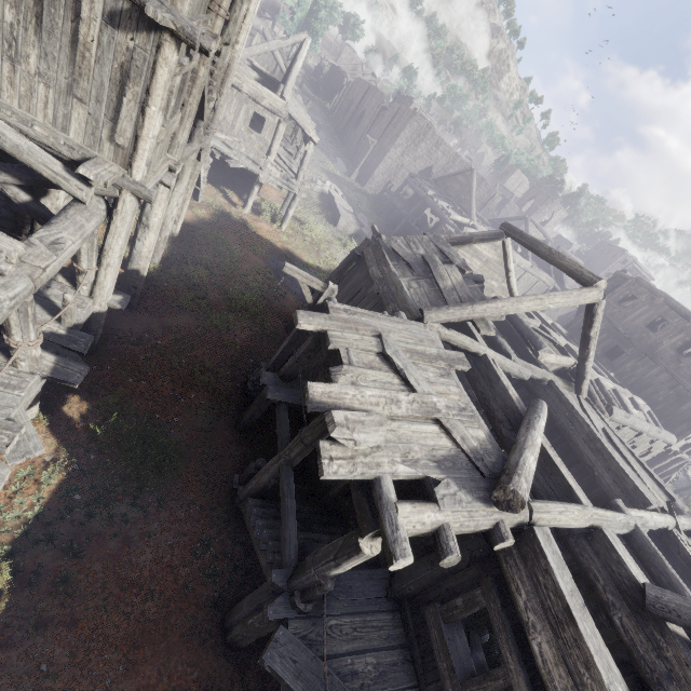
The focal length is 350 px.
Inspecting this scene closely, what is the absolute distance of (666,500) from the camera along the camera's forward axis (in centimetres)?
1023

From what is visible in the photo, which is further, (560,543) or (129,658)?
(560,543)

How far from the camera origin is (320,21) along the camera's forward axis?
5628 centimetres

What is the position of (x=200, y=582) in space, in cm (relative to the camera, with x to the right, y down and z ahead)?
(-301, 491, 716)

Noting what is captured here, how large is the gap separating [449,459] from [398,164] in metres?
41.3

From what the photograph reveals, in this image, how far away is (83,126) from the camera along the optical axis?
247 inches

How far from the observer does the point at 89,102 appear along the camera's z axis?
6.05 meters

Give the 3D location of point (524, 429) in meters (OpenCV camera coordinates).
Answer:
(3.61, 1.69, 6.98)

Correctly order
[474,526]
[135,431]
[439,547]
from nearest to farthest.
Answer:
[439,547]
[474,526]
[135,431]

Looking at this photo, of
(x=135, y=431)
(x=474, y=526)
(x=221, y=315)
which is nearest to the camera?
(x=474, y=526)

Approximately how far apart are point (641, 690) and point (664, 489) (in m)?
7.39

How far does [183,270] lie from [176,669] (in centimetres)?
1174

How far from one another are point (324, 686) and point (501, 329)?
1275 cm

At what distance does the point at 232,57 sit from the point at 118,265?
26.4 feet

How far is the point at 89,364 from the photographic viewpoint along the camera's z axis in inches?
353

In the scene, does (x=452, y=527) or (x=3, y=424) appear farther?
(x=3, y=424)

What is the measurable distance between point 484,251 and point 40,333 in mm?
13597

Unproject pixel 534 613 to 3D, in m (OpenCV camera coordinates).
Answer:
(2.63, 3.73, 4.80)

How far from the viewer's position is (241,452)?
973 cm

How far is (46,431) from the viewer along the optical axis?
7.48 metres

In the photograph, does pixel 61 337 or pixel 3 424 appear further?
pixel 61 337

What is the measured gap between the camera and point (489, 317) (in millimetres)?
9461

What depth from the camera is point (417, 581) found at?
627cm
